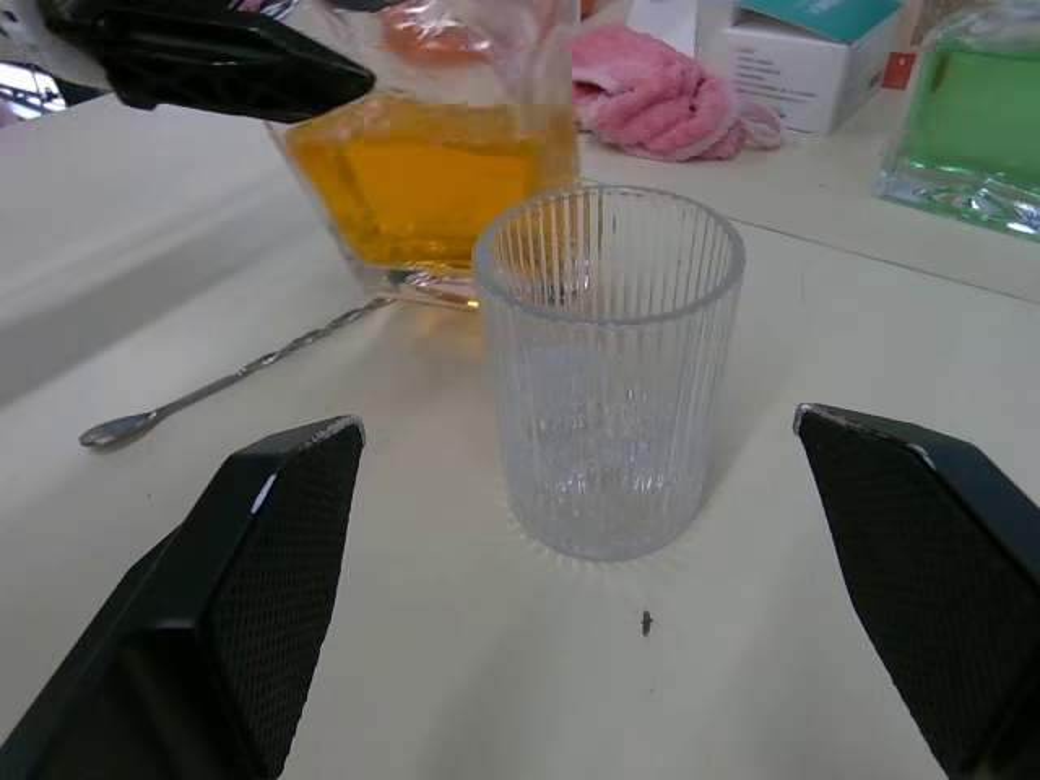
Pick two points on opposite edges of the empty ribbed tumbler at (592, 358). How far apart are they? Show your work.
Real size ~ 11.2 cm
Edge pixels: (559, 551), (622, 186)
Size in pixels = sqrt((622 - 559)**2 + (551 - 186)**2) = 370 px
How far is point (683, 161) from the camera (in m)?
0.39
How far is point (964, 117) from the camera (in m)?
0.31
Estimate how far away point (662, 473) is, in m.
0.17
